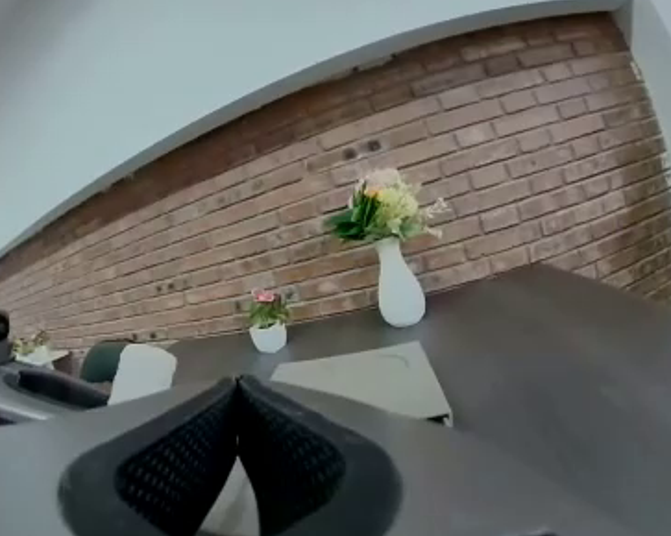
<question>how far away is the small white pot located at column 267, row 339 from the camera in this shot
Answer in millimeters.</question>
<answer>667 millimeters</answer>
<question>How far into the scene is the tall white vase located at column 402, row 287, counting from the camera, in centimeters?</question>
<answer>64.4 centimeters</answer>
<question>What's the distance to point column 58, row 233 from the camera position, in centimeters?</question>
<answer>88.6 centimeters</answer>
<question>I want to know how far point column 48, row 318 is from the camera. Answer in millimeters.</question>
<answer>982 millimeters</answer>
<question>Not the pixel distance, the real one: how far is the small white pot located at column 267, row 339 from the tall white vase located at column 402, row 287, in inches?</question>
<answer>13.3 inches</answer>
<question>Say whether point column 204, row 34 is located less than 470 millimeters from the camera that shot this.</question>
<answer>no</answer>
